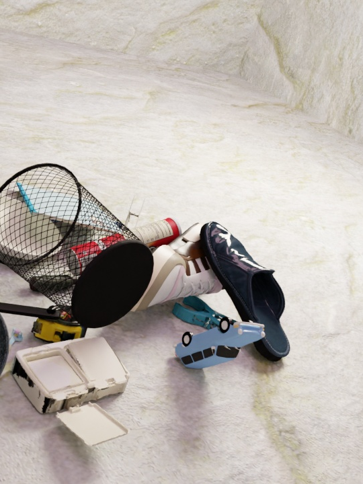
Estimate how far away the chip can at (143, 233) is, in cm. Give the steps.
Edge pixels: (67, 263), (177, 225)
True size across the view: about 20.8 cm
Size in the image = sqrt((177 - 67)^2 + (263 - 225)^2) = 116 px
Focal length: about 620 px
Distance from the camera = focal length * true size / size in the image = 620 * 20.8 / 116 = 111.2 cm
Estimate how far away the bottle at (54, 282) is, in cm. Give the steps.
Edge pixels: (29, 285), (76, 280)
True size across the view: about 7.8 cm
Size in the image = sqrt((76 - 29)^2 + (285 - 280)^2) = 47 px
Distance from the camera = focal length * true size / size in the image = 620 * 7.8 / 47 = 102.9 cm
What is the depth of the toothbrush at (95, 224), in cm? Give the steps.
Edge pixels: (54, 223), (122, 223)
True size across the view: about 13.8 cm
Size in the image = 122 - 54 = 68 px
Distance from the camera = focal length * true size / size in the image = 620 * 13.8 / 68 = 125.8 cm
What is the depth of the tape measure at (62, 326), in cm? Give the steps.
Edge pixels: (34, 336), (85, 328)
True size across the view: about 7.7 cm
Size in the image = sqrt((85 - 34)^2 + (336 - 328)^2) = 52 px
Distance from the camera = focal length * true size / size in the image = 620 * 7.7 / 52 = 91.8 cm
